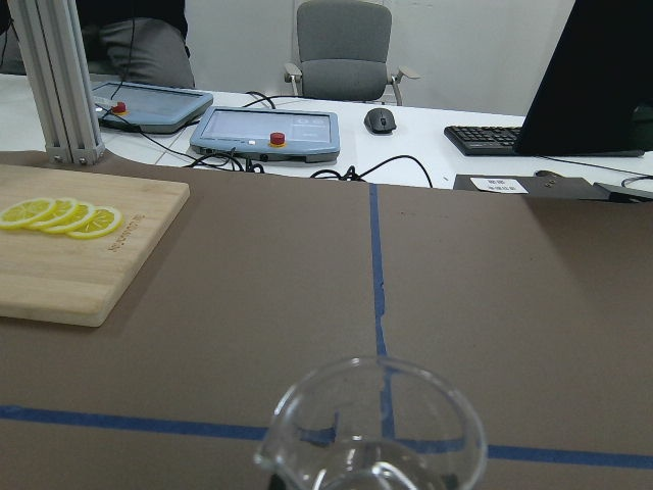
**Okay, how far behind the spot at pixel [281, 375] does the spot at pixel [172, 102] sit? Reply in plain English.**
Looks like 72.2 centimeters.

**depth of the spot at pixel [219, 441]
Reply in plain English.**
It's about 31.8 centimeters away.

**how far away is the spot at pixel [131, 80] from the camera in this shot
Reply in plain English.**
Somewhere near 137.2 centimeters.

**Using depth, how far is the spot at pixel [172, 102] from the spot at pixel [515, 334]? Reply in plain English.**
My estimate is 94.1 centimeters.

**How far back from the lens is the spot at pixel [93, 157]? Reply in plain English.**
61.6 centimeters, roughly.

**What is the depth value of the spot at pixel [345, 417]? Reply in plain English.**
Approximately 31.9 centimeters.

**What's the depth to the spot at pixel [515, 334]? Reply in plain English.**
Looks like 42.6 centimeters.

